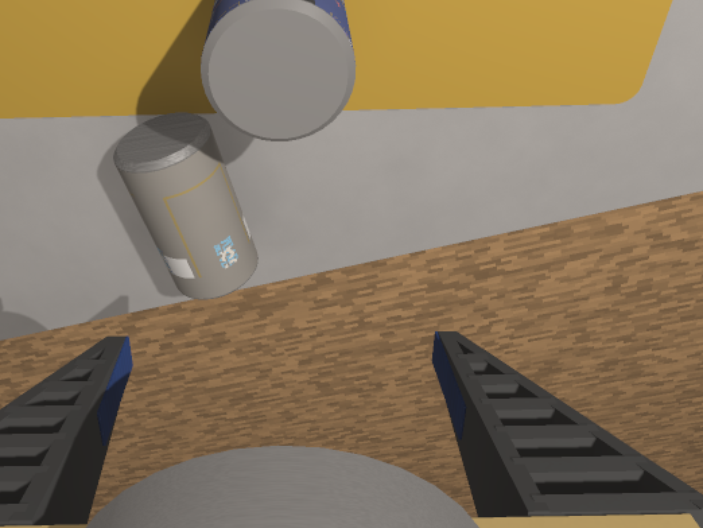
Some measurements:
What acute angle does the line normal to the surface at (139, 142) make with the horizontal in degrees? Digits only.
0
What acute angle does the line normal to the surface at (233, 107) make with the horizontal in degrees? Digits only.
90
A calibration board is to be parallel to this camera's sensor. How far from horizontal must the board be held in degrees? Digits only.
43
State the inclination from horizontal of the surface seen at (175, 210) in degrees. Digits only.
3
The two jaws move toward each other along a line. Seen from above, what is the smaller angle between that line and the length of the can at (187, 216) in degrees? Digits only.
77
